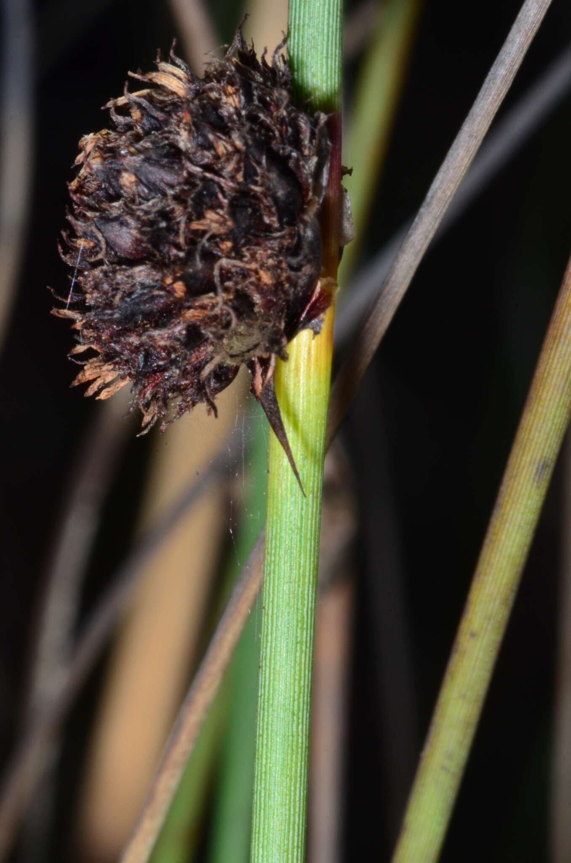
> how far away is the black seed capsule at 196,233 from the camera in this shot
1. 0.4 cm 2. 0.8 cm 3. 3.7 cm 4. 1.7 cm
3. 3.7 cm
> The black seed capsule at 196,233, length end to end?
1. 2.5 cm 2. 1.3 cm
2. 1.3 cm
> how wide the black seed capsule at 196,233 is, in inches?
0.3 in.
